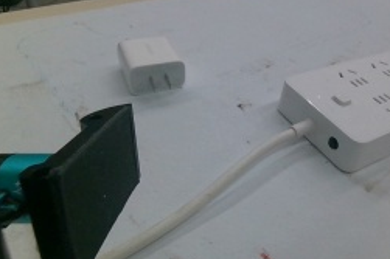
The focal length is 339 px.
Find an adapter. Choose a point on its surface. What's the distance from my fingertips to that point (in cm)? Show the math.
Where the fingertips would meet: at (274, 140), depth ≈ 11.4 cm
Adapter: at (151, 67), depth ≈ 27.0 cm
Forward = object depth - fingertip depth = 27.0 - 11.4 = 15.6 cm
Right of the fingertips ≈ -8.5 cm
Down from the fingertips ≈ -4.8 cm
Total distance = √(forward² + right² + down²) = √(15.6² + (-8.5)² + (-4.8)²) = 18.4 cm
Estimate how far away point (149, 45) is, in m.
0.29
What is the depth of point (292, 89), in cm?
26.1
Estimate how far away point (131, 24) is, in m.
0.38
